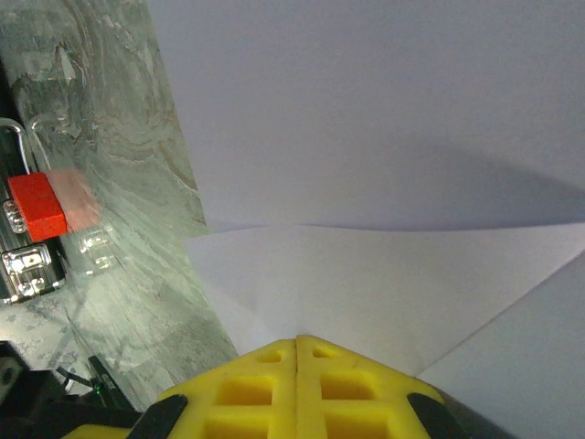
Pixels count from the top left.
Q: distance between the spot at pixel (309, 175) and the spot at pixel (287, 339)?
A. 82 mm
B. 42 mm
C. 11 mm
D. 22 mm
B
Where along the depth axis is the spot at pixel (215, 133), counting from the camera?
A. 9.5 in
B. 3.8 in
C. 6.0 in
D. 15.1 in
B
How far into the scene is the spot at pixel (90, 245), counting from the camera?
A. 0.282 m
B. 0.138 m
A
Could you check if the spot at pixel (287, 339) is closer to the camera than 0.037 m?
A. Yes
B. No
B
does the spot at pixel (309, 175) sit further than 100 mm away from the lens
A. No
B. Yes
A
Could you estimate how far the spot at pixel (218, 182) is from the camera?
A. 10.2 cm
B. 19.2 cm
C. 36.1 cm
A
